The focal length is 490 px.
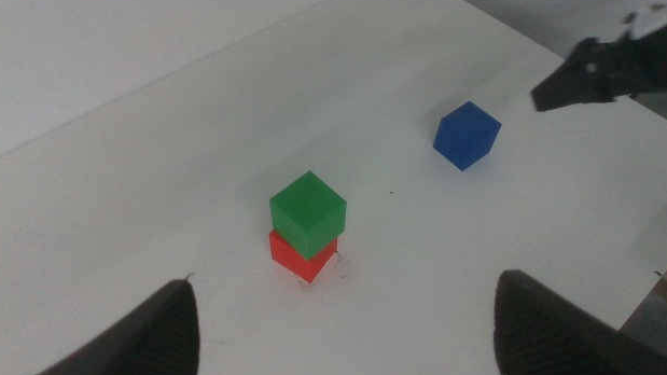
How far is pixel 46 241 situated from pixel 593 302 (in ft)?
1.864

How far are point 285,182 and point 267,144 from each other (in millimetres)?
63

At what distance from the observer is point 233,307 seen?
480mm

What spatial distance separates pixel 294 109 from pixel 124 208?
0.240 metres

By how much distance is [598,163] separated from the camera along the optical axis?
0.586 metres

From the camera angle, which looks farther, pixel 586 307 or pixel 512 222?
pixel 512 222

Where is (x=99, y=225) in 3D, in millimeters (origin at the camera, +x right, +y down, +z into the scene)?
(-256, 42, 538)

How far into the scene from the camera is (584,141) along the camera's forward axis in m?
0.606

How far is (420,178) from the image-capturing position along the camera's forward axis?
0.573 meters

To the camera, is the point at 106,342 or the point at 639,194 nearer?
the point at 106,342

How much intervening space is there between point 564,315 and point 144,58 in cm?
64.9

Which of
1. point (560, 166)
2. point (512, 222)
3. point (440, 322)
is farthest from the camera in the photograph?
point (560, 166)

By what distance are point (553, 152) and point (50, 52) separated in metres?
0.600

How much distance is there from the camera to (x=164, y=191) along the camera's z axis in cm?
56.5

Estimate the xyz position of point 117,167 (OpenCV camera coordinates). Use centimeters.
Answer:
(-25.8, -2.4, 58.7)

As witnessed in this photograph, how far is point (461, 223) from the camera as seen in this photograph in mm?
537

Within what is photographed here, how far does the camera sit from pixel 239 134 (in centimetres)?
61.6

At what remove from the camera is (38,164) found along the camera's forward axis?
1.935 ft

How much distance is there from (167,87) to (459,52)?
0.412 m

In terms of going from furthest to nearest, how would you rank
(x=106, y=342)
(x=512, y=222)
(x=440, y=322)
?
(x=512, y=222) > (x=440, y=322) > (x=106, y=342)

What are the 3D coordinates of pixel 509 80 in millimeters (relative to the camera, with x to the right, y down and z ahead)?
(240, -147, 670)

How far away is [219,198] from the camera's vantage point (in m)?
0.558

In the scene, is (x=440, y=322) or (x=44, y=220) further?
(x=44, y=220)
